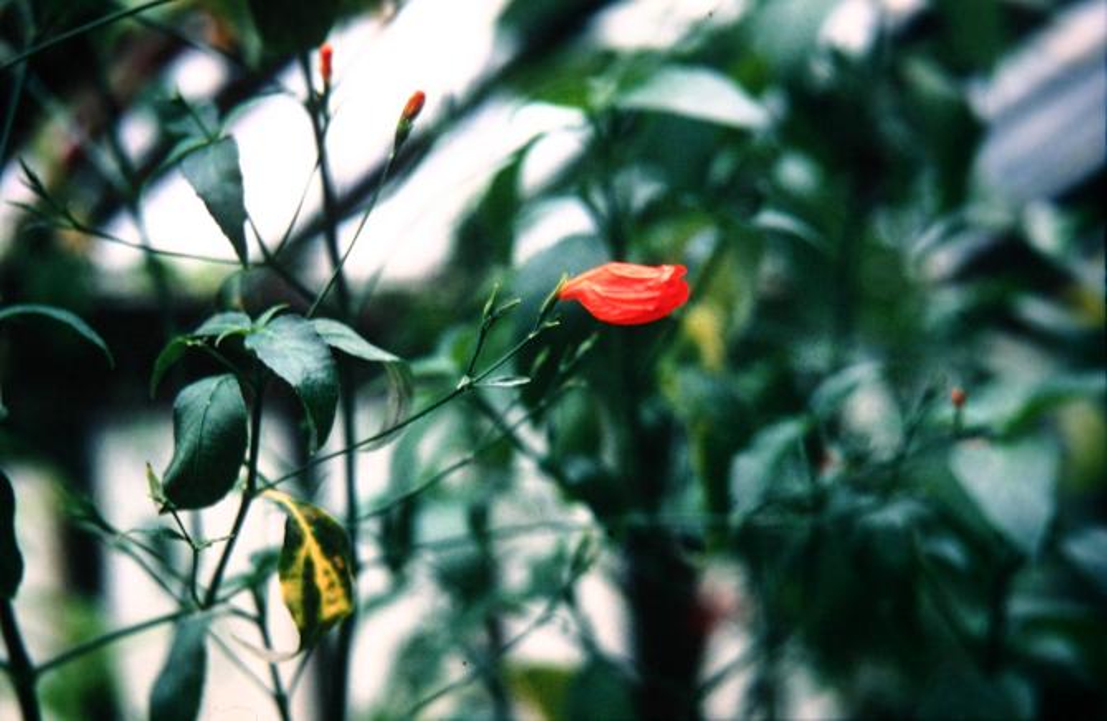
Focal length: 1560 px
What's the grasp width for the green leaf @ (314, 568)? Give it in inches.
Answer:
0.7 inches
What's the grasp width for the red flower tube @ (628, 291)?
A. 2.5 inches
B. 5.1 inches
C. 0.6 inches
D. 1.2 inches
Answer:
C
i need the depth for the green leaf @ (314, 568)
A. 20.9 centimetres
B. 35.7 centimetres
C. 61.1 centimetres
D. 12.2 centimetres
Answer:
B
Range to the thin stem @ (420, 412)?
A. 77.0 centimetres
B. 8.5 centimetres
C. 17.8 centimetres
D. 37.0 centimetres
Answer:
D
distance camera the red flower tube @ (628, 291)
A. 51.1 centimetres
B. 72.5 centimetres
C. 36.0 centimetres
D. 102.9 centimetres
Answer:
C
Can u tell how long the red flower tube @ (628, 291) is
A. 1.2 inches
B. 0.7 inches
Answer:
A
